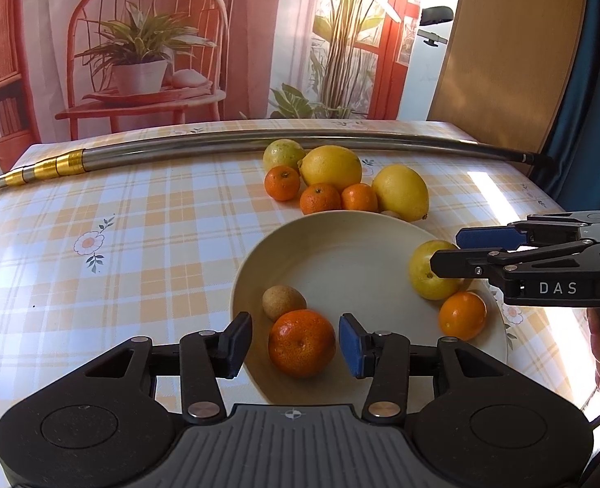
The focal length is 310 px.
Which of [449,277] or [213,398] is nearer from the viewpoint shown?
[213,398]

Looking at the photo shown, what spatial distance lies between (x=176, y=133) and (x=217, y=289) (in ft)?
0.973

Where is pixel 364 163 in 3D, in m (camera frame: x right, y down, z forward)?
(0.086, -0.108, 0.396)

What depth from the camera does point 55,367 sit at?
0.473 ft

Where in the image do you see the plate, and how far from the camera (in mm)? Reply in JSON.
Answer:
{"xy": [365, 236], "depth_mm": 262}

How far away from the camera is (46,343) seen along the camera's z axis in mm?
154

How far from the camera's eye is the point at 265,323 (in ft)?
0.601

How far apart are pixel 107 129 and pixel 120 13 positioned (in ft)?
1.030

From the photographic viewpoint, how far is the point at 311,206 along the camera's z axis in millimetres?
272

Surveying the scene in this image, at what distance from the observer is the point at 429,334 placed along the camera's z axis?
8.00 inches

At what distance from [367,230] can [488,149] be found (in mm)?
414

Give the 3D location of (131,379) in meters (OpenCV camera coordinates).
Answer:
(-0.044, 0.035, 0.066)

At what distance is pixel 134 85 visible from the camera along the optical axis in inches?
23.53

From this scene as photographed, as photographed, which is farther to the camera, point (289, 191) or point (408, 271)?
point (289, 191)

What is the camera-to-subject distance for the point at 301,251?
23.9 cm

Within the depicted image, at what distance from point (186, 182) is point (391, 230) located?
0.216m

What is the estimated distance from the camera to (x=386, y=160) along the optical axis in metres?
0.411

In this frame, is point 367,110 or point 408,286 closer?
point 408,286
